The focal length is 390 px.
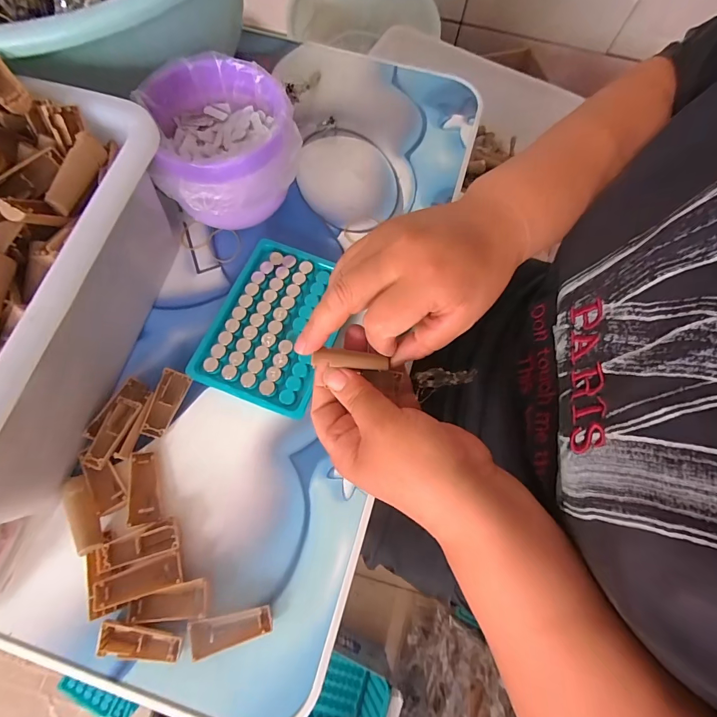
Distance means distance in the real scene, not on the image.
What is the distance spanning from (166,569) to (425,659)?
0.600 m

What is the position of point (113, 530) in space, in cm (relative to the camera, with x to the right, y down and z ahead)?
(-16.9, 11.8, 27.0)

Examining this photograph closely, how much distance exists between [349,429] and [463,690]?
1.722 feet

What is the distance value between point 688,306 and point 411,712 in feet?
2.371

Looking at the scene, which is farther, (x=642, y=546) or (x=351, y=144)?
(x=351, y=144)

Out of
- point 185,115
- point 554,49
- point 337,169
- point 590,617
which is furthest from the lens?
point 554,49

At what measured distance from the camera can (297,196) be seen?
35.2 centimetres

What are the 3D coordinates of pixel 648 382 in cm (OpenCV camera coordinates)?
(13.5, 1.1, 18.3)

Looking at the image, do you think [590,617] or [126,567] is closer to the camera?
[590,617]

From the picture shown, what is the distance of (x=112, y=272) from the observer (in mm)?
290

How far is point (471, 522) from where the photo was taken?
19.4 centimetres

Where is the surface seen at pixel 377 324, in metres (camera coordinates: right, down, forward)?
(0.010, -0.019, 0.215)

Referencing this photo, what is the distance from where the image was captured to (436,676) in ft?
2.014

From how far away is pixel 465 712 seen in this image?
0.518m

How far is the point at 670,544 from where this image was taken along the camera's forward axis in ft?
0.512

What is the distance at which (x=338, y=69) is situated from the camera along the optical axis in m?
0.413

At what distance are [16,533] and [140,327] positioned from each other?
160 mm

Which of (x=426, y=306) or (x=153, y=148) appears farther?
(x=153, y=148)

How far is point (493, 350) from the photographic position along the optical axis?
313 millimetres

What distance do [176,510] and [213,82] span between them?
1.077ft

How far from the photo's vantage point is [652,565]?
0.165 meters

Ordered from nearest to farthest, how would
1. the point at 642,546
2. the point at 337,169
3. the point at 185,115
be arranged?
the point at 642,546 → the point at 185,115 → the point at 337,169

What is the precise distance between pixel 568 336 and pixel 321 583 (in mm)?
226
